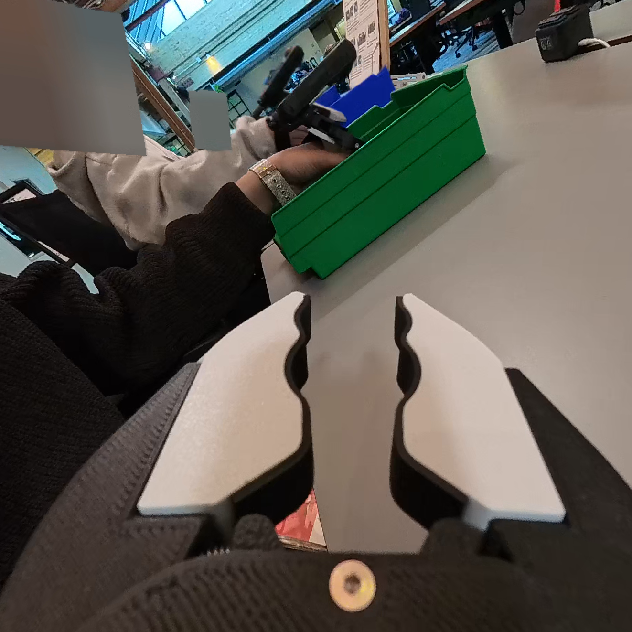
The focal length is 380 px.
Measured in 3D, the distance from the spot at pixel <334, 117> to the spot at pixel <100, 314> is 35.4 centimetres.
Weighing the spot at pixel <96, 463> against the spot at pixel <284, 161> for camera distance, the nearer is the spot at pixel <96, 463>.
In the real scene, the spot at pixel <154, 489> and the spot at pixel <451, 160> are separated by 48.9 centimetres, point to point.
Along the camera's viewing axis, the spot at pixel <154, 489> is 6.9 centimetres out.
